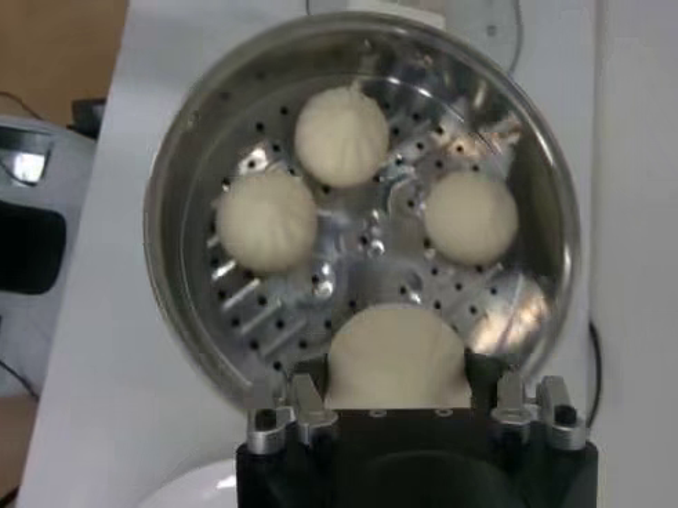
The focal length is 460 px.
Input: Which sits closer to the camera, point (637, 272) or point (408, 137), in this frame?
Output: Point (408, 137).
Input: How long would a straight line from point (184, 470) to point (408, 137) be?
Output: About 39.0 centimeters.
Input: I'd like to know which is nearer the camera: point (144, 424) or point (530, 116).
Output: Point (530, 116).
